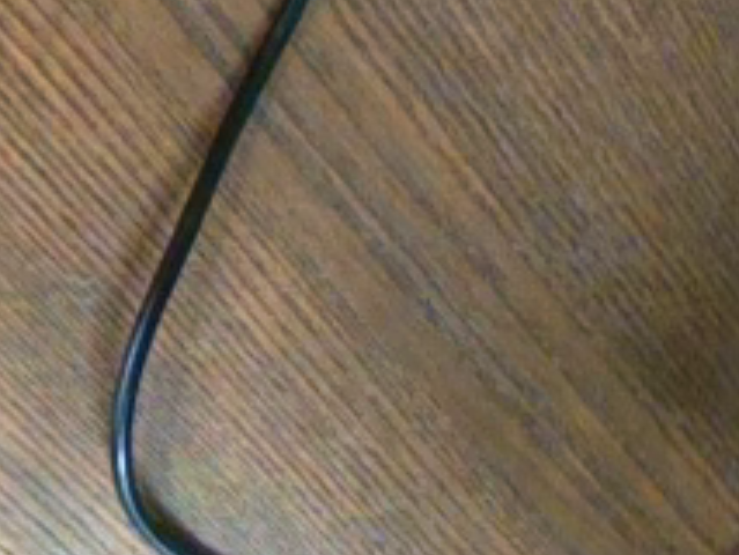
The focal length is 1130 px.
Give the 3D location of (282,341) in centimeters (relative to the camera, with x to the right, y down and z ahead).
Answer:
(-1.5, 1.1, 18.8)

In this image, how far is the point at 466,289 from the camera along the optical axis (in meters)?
0.20

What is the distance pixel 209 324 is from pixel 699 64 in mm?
97

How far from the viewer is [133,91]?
0.553 ft

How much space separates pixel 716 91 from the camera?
0.20 meters

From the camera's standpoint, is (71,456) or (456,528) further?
(456,528)

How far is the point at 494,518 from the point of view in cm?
21.2

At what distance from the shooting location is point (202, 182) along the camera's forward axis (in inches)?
6.87

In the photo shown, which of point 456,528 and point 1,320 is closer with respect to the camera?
point 1,320

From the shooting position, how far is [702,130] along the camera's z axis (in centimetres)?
20.5

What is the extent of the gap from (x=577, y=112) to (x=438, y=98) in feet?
0.09

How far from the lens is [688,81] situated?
0.20 meters

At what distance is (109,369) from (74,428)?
0.037ft

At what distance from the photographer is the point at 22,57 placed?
16.1 cm

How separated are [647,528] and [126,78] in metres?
0.13

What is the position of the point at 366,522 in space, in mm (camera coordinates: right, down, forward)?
(-1, 43, 202)
